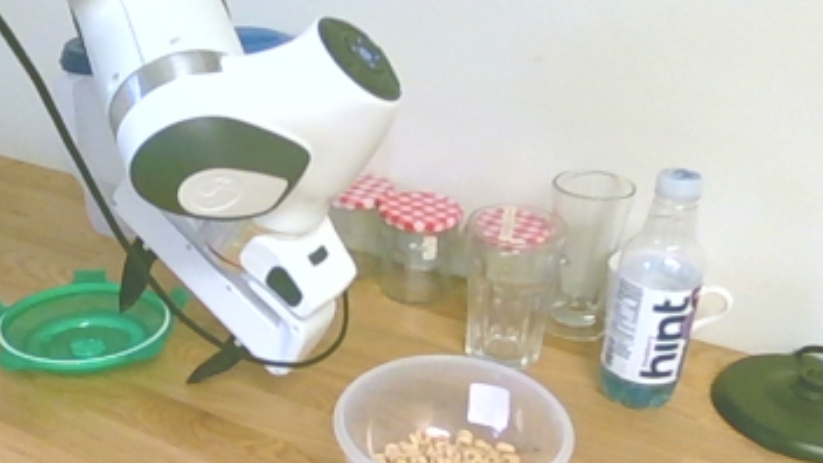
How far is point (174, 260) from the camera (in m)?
0.725
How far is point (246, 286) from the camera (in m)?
0.696
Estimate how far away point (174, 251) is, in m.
0.720
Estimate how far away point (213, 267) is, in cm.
70.4
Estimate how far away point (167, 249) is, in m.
0.724
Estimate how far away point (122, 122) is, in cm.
54.1
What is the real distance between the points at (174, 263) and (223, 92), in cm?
22.4
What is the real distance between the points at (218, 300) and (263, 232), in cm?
10.3
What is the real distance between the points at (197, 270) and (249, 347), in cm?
7.2
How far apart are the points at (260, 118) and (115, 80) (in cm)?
9.2
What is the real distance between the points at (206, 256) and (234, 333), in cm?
6.5
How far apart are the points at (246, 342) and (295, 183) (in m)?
0.183
